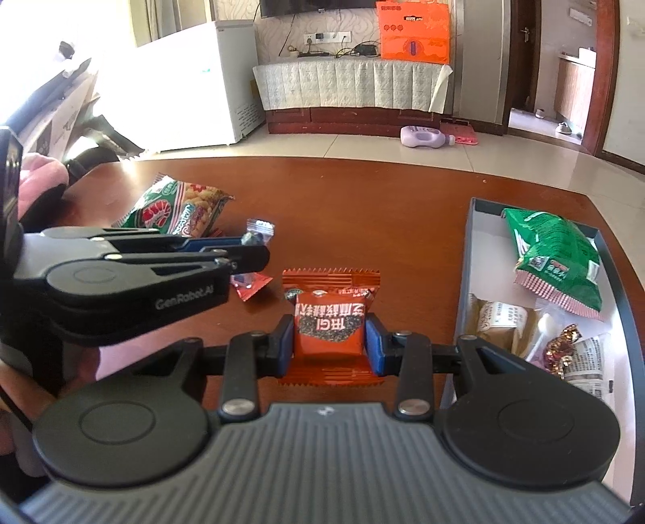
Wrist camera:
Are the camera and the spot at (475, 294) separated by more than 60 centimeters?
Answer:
no
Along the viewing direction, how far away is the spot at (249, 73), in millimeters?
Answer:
1792 millimeters
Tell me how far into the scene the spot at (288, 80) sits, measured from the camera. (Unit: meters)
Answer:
1.666 meters
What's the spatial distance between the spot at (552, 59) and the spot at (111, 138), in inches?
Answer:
158.0 inches
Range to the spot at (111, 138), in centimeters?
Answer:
108.2 centimeters
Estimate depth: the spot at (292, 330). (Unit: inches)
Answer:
4.6 inches
